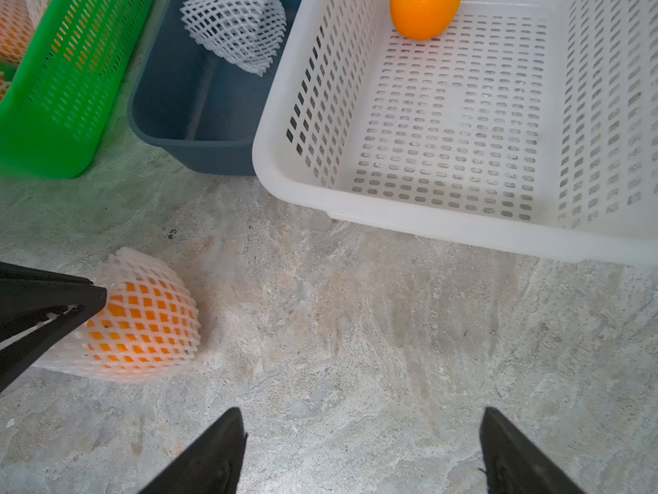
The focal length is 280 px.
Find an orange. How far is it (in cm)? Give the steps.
Location: (421, 17)
Endpoints: (392, 20), (452, 20)
Span in pixels = 452 - 392 = 60 px
Physical span ~ 6.4 cm
Depth = focal length * physical span / span in pixels = 280 * 6.4 / 60 = 29.9 cm
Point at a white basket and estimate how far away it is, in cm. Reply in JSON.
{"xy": [525, 134], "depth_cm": 27.6}
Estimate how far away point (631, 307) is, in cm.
23.0
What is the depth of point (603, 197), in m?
0.200
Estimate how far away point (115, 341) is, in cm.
19.8
